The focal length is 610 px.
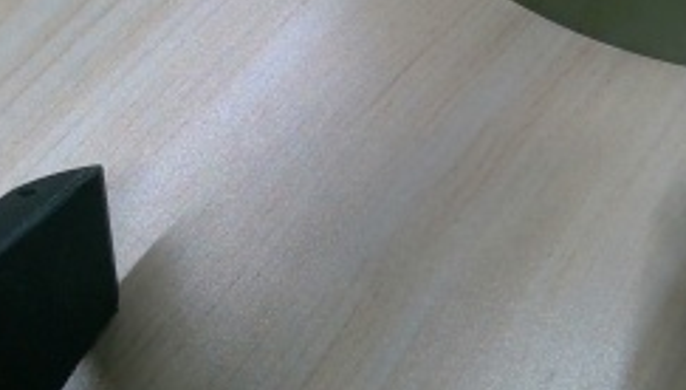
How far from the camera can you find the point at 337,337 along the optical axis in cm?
9.9

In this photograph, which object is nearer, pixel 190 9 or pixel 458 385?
pixel 458 385

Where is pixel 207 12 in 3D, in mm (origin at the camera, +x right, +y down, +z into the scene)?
(-27, -37, 122)

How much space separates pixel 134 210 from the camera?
0.107 metres

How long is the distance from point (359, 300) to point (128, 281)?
1.49 inches

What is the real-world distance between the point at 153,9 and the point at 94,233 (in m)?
0.061

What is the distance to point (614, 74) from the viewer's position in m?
0.116

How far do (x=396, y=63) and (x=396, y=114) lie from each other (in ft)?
0.037

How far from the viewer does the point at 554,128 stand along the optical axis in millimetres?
112

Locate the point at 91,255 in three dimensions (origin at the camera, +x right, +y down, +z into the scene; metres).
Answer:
(-0.032, 0.008, 0.079)

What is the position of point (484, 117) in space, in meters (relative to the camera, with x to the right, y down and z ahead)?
(0.026, -0.015, 0.113)

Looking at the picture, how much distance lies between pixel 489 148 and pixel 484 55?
0.066ft

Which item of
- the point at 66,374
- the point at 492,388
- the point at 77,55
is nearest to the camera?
the point at 66,374

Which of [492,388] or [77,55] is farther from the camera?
[77,55]

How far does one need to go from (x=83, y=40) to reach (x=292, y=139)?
0.156ft

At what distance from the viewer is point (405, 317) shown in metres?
0.100

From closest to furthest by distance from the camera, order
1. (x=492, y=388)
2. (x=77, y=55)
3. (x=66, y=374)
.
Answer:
(x=66, y=374)
(x=492, y=388)
(x=77, y=55)

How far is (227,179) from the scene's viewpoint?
10.9 centimetres

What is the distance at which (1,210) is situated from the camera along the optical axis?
0.072 meters

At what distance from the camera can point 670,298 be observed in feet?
0.328

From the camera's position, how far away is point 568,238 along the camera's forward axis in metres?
0.104

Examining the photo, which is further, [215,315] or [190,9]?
[190,9]
